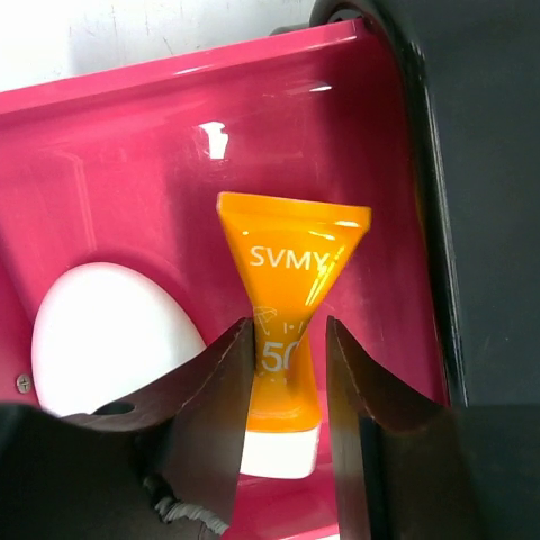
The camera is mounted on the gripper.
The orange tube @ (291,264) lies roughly 3.3 cm from the fingertips.
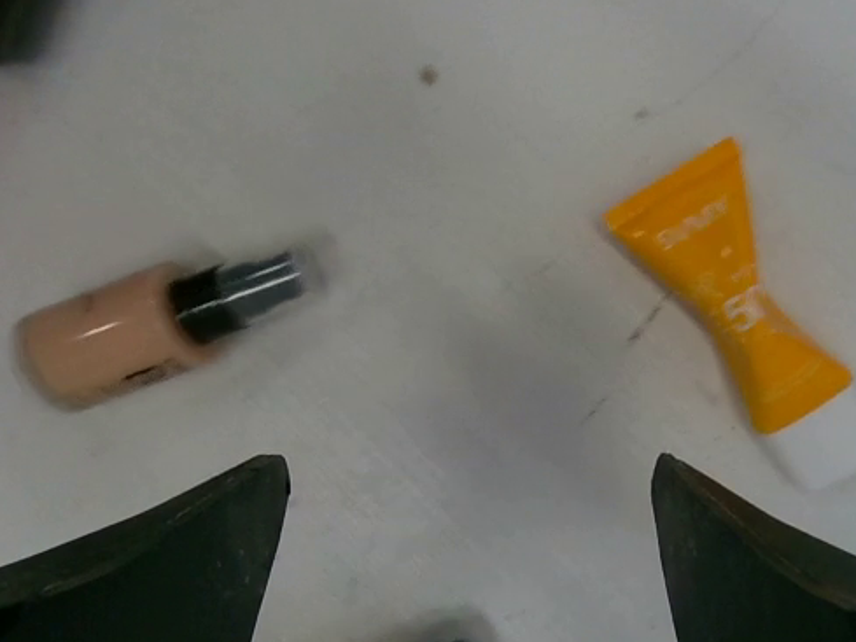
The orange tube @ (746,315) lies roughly 10.6 cm from the fingertips.
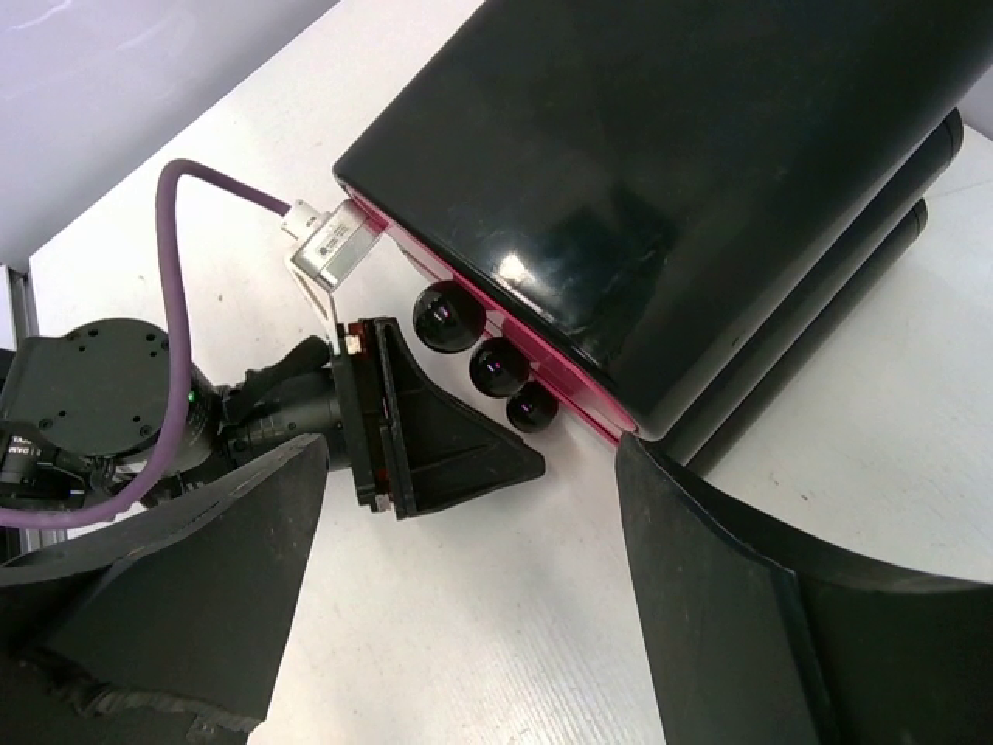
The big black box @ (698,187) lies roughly 11.6 cm from the fingertips.
